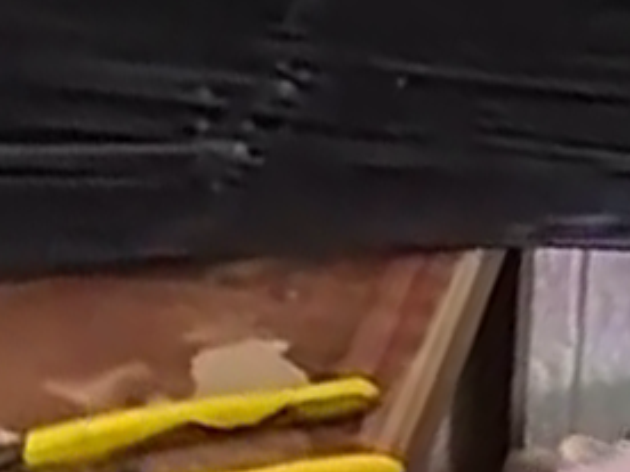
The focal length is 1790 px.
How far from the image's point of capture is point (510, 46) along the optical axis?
69.4 cm

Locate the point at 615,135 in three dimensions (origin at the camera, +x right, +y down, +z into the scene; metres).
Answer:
(0.116, -0.039, 0.689)

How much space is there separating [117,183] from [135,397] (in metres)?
0.10

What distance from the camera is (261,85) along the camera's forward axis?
689 millimetres

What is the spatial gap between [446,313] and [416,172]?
6.2 centimetres

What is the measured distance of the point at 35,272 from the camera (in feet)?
2.11

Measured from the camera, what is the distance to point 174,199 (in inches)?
25.65

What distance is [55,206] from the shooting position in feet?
2.15

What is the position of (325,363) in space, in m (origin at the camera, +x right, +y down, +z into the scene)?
(0.004, 0.043, 0.608)

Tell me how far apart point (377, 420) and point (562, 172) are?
144 mm

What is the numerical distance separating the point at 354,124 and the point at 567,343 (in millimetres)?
222

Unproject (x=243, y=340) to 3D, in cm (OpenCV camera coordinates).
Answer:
(-2.4, 3.5, 61.3)

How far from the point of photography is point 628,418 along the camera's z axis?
0.89m

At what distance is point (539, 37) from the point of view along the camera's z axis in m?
0.70

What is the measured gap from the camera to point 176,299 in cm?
62.5

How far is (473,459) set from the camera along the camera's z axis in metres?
0.78
